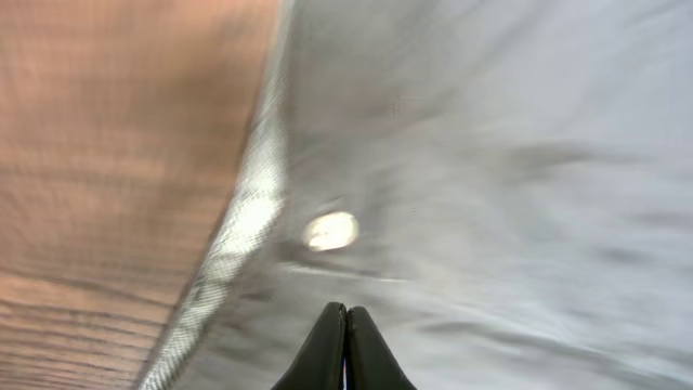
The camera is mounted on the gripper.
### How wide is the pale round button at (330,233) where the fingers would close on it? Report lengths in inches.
0.6 inches

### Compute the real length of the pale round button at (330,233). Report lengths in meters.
0.025 meters

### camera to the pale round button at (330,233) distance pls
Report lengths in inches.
6.4 inches

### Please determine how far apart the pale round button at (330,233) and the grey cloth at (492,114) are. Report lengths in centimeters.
9.8 centimeters

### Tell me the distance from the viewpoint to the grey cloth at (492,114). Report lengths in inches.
6.8 inches

